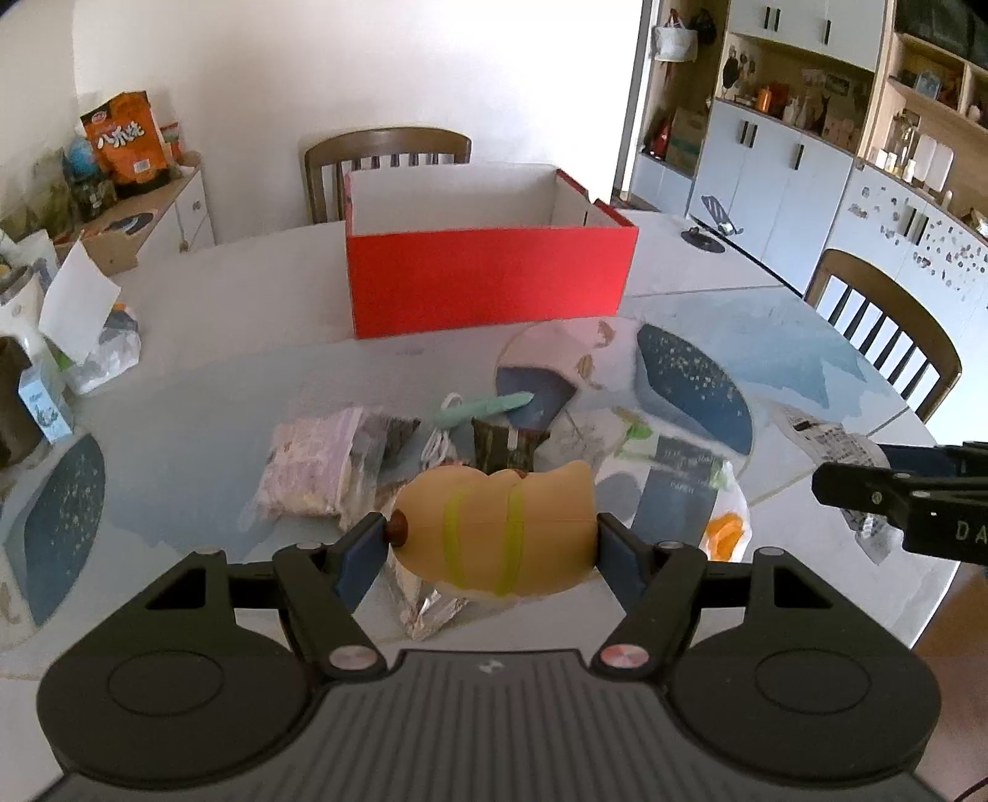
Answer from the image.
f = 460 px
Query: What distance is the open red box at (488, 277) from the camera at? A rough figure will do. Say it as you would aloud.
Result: Forty-one centimetres
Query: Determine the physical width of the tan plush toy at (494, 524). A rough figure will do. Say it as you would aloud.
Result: Four centimetres
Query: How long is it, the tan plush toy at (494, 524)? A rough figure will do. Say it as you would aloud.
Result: Six centimetres
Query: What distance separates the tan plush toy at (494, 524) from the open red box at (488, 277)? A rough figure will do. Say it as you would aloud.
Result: Thirty-two centimetres
